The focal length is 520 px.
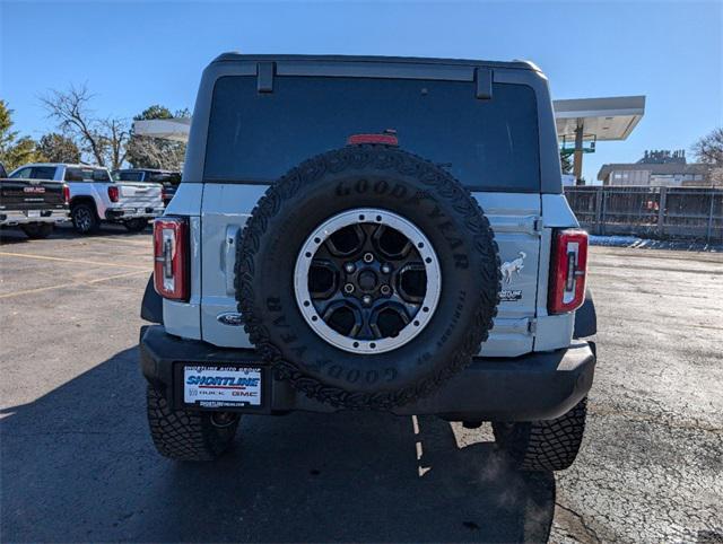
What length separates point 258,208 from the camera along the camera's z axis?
203cm

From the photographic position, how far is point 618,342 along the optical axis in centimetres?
568

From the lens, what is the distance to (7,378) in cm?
415

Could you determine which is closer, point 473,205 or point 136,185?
point 473,205

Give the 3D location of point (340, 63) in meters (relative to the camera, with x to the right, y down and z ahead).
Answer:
(-0.10, -1.01, 2.51)

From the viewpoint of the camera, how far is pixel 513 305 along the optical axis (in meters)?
2.36

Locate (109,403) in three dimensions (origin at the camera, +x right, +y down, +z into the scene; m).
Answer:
(-1.82, 0.95, 3.74)

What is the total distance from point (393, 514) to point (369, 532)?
0.18m

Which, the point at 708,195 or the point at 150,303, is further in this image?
the point at 708,195

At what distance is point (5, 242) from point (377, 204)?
14.0m

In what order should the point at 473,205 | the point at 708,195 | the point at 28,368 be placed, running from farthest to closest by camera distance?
the point at 708,195 → the point at 28,368 → the point at 473,205

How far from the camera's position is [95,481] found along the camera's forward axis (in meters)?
2.74

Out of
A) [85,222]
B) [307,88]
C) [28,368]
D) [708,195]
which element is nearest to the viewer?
[307,88]

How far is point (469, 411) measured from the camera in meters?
2.21

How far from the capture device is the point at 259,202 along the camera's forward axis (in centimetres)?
205

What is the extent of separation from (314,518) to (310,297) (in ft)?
3.78

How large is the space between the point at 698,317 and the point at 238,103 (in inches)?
279

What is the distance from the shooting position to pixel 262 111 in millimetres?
2527

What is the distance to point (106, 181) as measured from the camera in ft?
51.4

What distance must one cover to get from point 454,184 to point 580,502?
1804 mm

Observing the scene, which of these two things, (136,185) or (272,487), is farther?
(136,185)

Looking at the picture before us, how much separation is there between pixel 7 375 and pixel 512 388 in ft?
13.4

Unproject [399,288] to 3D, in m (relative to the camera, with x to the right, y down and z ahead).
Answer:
(0.15, 0.07, 2.06)
